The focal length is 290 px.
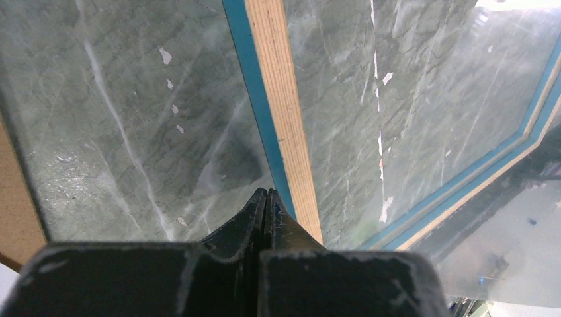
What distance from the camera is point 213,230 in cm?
16.1

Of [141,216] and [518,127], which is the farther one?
[518,127]

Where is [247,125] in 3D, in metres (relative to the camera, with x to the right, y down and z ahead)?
(-0.016, -0.017, 0.138)

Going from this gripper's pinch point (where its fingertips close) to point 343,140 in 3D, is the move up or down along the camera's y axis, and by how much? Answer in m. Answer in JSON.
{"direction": "up", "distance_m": 0.030}

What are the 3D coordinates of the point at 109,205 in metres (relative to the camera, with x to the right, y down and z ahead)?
(-0.073, 0.020, 0.122)

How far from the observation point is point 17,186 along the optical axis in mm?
96

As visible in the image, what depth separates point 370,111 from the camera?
0.181m

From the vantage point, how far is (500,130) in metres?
0.314

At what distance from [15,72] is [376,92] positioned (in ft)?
0.545

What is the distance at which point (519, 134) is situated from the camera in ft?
1.124

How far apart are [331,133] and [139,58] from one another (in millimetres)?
109

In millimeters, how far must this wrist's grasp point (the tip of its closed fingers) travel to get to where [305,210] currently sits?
30

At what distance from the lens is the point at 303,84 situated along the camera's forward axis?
0.144 metres

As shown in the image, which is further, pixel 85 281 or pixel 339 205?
pixel 339 205

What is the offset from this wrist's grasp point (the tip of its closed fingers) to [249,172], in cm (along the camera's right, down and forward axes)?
(-1.0, -1.1, 0.5)

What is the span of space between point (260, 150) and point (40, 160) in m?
0.090

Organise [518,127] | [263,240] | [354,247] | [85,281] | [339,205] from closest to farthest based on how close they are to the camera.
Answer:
[85,281]
[263,240]
[339,205]
[354,247]
[518,127]

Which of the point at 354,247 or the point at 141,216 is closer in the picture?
the point at 141,216

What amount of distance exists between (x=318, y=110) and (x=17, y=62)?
12.4 cm

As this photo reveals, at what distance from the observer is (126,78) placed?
0.102 m

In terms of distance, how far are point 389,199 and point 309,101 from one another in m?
0.148

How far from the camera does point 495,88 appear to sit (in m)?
0.255

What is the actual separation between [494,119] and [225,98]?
0.962 ft

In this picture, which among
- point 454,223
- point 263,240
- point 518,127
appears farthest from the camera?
point 454,223

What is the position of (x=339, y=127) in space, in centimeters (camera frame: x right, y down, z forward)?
(3.6, -2.0, 17.3)

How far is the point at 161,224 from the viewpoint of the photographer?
0.141 m

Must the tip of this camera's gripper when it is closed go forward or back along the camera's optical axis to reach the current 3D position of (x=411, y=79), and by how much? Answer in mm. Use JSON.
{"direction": "forward", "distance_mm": 37}
